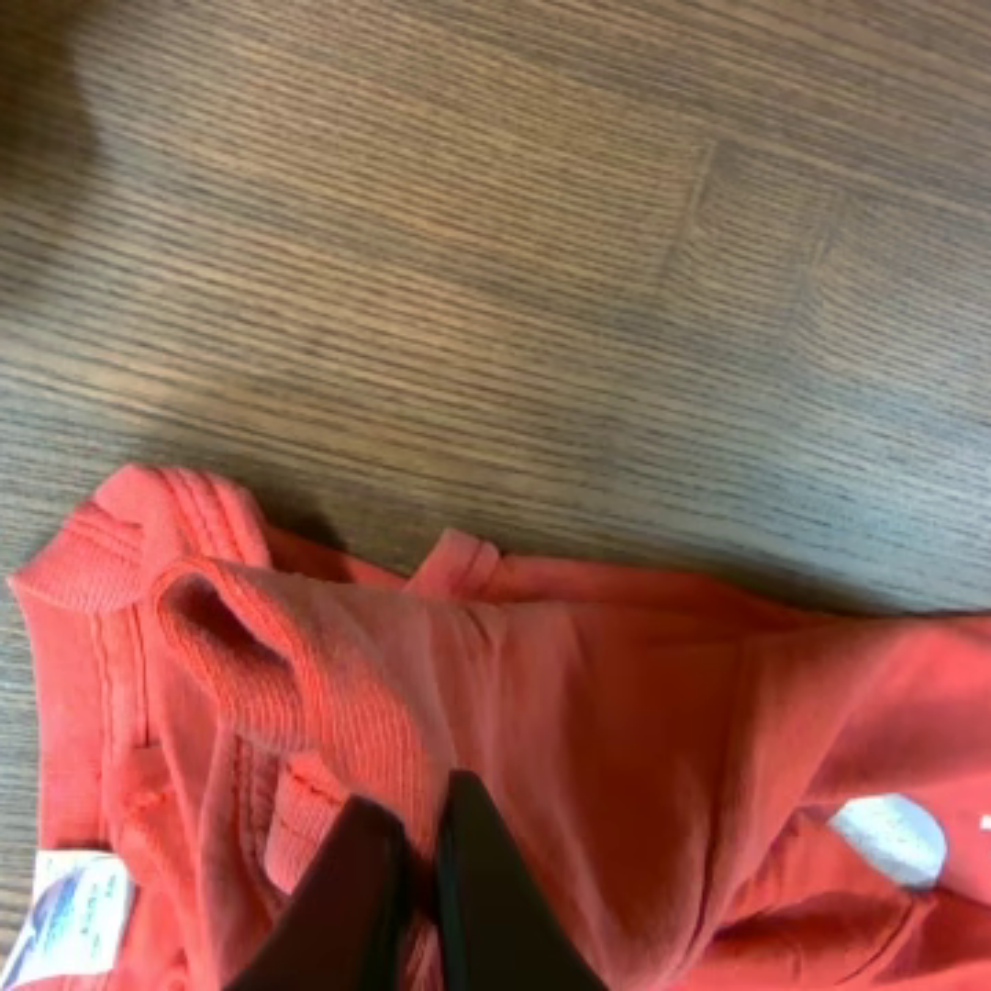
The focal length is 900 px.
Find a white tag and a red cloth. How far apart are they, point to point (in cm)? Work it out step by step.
White tag: pixel (70, 940), depth ≈ 21.4 cm
Red cloth: pixel (711, 739), depth ≈ 22.4 cm
Difference across the image ≈ 16.4 cm
Depth difference = 22.4 - 21.4 = 1.0 cm
Distance = sqrt(difference across the image^2 + depth difference^2) = sqrt(16.4^2 + 1.0^2) = 16.4 cm
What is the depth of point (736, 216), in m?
0.21
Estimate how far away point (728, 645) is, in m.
0.23
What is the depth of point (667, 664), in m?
0.22
